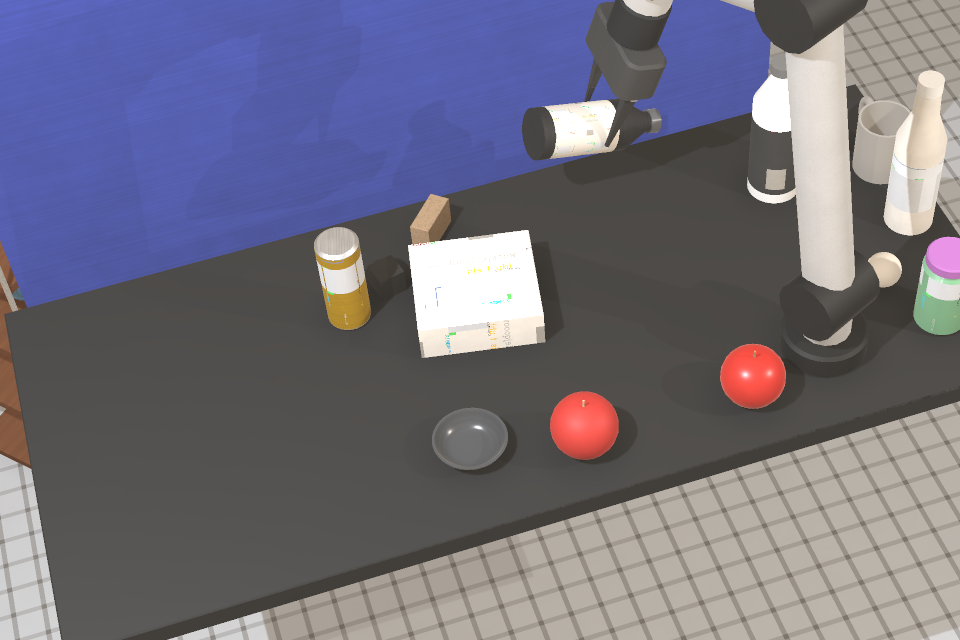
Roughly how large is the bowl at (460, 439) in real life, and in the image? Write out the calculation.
Real span: about 8.6 cm
Endpoints: (432, 439), (507, 439)
Span in pixels = 507 - 432 = 75 px
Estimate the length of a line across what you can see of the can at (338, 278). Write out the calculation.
Real span: about 5.2 cm
Endpoints: (321, 282), (364, 274)
Span in pixels = sqrt((364 - 321)^2 + (282 - 274)^2) = 44 px
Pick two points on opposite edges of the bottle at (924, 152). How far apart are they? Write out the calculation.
Real span: about 5.7 cm
Endpoints: (894, 148), (943, 156)
Span in pixels = sqrt((943 - 894)^2 + (156 - 148)^2) = 50 px
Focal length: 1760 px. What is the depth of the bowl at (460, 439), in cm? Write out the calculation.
Distance = focal length * real span / span in pixels = 1760 * 8.6 / 75 = 201.8 cm
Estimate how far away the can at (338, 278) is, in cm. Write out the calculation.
Distance = focal length * real span / span in pixels = 1760 * 5.2 / 44 = 208.0 cm
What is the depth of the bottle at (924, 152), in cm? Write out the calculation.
Distance = focal length * real span / span in pixels = 1760 * 5.7 / 50 = 200.6 cm
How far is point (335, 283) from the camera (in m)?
2.072
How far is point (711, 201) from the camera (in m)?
2.241
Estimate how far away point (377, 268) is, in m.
2.159
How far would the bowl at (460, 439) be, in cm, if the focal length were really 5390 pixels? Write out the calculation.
Distance = focal length * real span / span in pixels = 5390 * 8.6 / 75 = 618.1 cm
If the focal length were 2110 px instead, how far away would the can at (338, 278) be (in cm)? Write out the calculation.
Distance = focal length * real span / span in pixels = 2110 * 5.2 / 44 = 249.4 cm
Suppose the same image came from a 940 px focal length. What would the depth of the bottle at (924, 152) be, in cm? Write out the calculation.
Distance = focal length * real span / span in pixels = 940 * 5.7 / 50 = 107.2 cm
